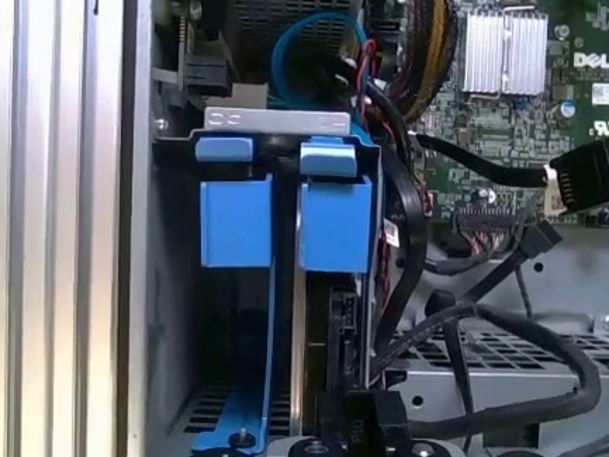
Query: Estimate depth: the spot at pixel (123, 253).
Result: about 6.2 inches
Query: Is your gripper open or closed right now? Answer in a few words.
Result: Closed, or nearly so
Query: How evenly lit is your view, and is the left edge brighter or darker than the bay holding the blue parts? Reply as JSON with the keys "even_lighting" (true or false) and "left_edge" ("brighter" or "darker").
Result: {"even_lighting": false, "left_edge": "brighter"}
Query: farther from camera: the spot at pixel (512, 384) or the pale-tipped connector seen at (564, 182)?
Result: the spot at pixel (512, 384)
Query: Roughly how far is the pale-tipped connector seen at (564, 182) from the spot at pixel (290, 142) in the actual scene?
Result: about 3.1 inches
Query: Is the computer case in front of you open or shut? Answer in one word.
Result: Open
